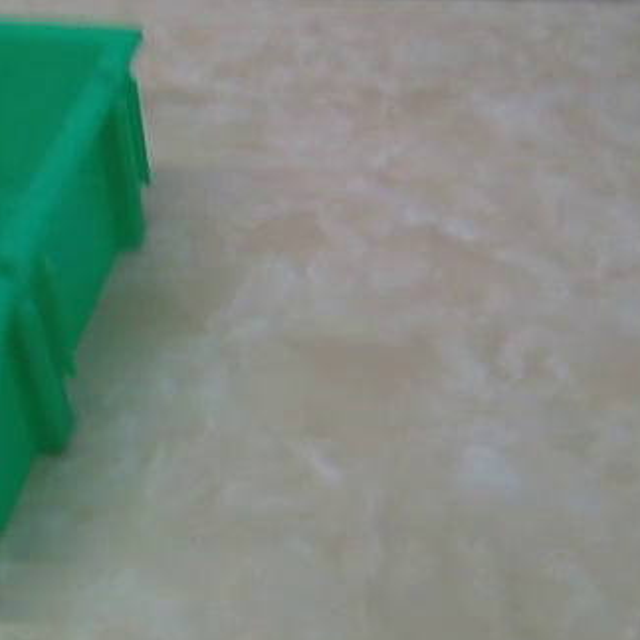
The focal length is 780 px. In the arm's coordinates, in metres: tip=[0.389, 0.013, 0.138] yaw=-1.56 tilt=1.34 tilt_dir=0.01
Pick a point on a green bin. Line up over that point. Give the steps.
Green bin: at (58, 304)
Spot straight below the gripper: below the picture
Gap right in the picture ~ -0.069 m
Gap up in the picture ~ 0.097 m
Picture right, in the arm's axes = (cos(yaw), sin(yaw)) = (cos(-1.56), sin(-1.56)) = (0.011, -1.000)
Picture up, in the arm's axes = (-sin(yaw), cos(yaw)) = (1.000, 0.011)
Move = gap right * picture right + gap up * picture up = -0.069 * (0.011, -1.000) + 0.097 * (1.000, 0.011) = (0.096, 0.070) m
Target = tip + move = (0.389, 0.013) + (0.096, 0.070) = (0.485, 0.083) m
Distance to move = sqrt(0.096**2 + 0.070**2) = 0.119 m
Lined up before moving (within 0.02 m)? 0.119 >= 0.02, so no
